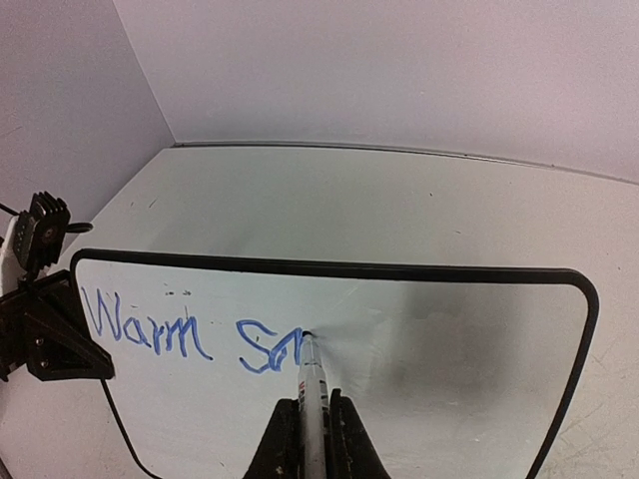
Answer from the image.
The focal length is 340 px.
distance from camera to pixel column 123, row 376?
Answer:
Roughly 19.9 centimeters from the viewpoint.
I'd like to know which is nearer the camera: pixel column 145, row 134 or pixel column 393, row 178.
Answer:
pixel column 393, row 178
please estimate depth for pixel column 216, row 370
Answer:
Approximately 17.2 centimeters.
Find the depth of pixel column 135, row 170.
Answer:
I'd say 73.4 centimeters.
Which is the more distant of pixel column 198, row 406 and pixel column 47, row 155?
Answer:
It would be pixel column 47, row 155.
